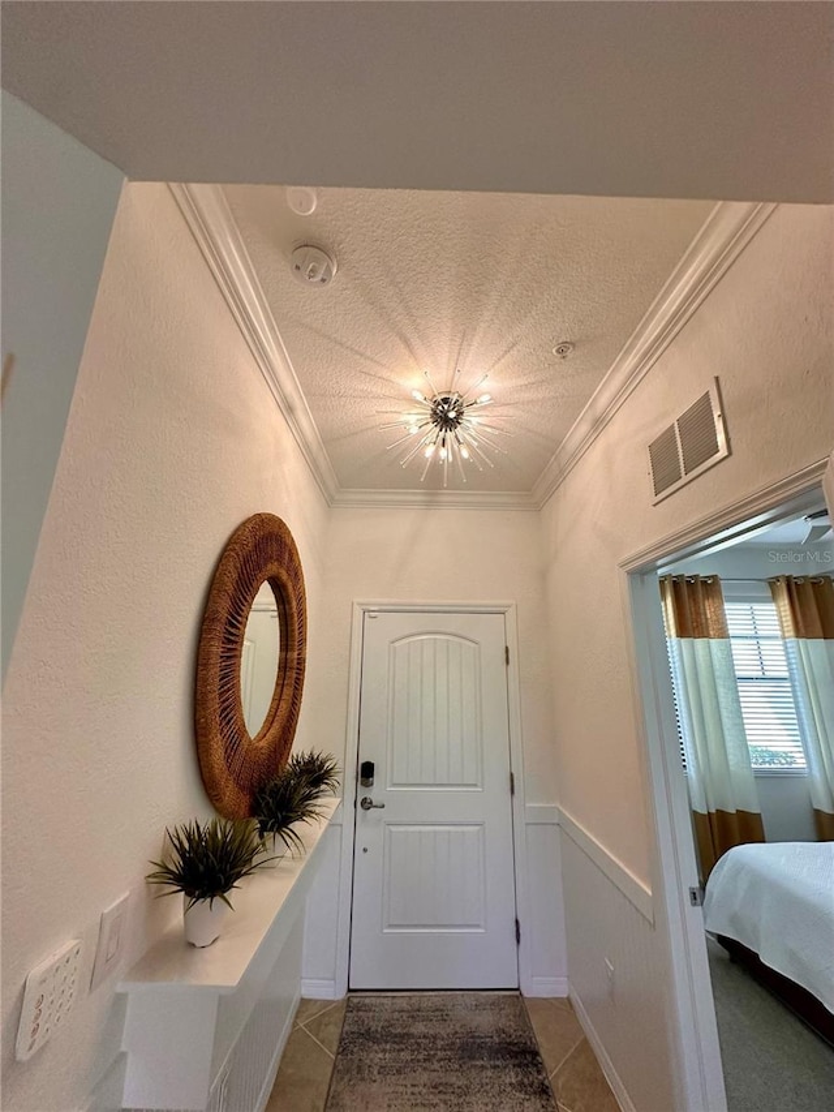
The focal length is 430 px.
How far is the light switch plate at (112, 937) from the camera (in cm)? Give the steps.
Edge pixels: (128, 894), (92, 991)
Actual size ≈ 19.0 cm
Apparent size = √((128 − 92)² + (991 − 894)²) = 103 px
Depth = focal length × actual size ÷ apparent size = 430 × 19.0 ÷ 103 = 79.3 cm
